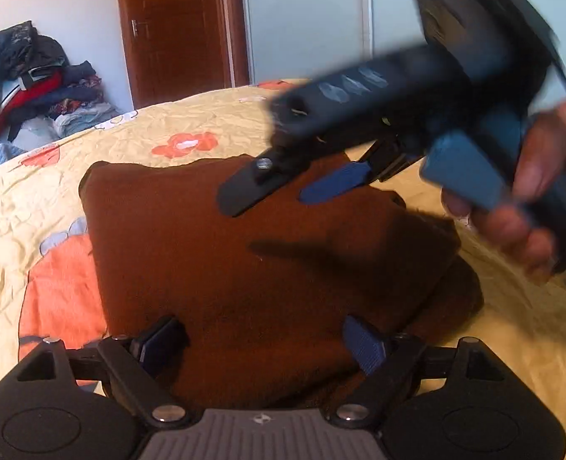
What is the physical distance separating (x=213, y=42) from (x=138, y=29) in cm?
67.8

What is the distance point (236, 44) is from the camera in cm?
136.1

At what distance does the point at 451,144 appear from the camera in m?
0.108

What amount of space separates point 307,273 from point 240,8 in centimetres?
157.0

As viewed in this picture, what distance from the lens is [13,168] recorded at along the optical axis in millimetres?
424

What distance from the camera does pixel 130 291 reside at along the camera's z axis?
145 mm

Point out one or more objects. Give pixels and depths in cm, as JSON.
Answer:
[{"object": "brown garment", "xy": [249, 252], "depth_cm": 16.9}, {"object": "brown door", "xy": [178, 30], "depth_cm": 204.2}]

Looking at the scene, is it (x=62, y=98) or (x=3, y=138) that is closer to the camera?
(x=3, y=138)

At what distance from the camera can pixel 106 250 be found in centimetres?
17.0

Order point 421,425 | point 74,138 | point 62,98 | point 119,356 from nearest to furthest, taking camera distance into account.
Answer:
point 421,425 → point 119,356 → point 74,138 → point 62,98

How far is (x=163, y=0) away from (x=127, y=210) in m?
2.545

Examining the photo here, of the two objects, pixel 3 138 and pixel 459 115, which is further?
pixel 3 138

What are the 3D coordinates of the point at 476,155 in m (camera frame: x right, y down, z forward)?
(0.079, -0.031, 0.107)

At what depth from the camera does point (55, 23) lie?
1388 mm

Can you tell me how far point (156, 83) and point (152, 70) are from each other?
113mm

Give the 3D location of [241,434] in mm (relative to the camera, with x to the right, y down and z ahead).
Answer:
(-8, 40, 52)

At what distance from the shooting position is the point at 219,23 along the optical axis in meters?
2.205

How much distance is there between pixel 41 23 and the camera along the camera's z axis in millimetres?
1311
